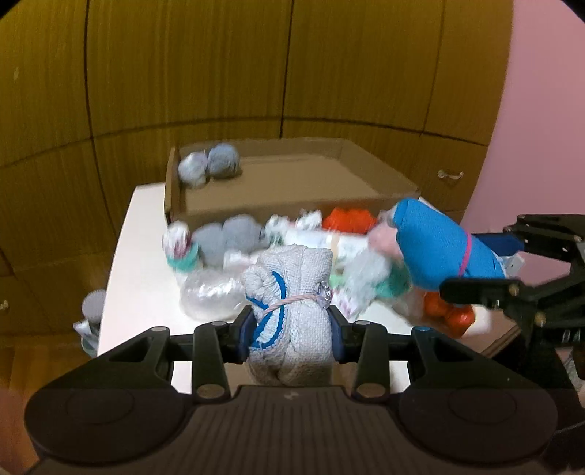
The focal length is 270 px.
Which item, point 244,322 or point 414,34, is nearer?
point 244,322

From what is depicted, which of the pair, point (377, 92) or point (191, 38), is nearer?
point (191, 38)

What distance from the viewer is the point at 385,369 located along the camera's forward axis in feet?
0.23

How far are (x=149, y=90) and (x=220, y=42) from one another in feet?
0.48

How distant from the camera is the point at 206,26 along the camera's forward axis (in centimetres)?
31.9

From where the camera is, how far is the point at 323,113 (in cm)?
47.3

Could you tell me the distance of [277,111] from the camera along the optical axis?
45.2 cm

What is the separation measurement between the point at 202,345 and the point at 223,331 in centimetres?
2.2

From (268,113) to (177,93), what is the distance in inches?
6.78

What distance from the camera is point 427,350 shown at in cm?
7.7

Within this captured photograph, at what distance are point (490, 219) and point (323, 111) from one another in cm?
65.3

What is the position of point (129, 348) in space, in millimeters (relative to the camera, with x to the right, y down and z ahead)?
(-59, 35, 77)

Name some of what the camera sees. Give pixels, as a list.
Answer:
- pink wall [541, 110]

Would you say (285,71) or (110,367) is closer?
(110,367)

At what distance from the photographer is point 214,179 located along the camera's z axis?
402 mm

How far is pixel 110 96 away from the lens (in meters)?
0.34

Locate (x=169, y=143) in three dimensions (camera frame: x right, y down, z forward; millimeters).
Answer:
(-234, -194, 429)

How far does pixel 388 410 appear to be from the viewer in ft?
0.17
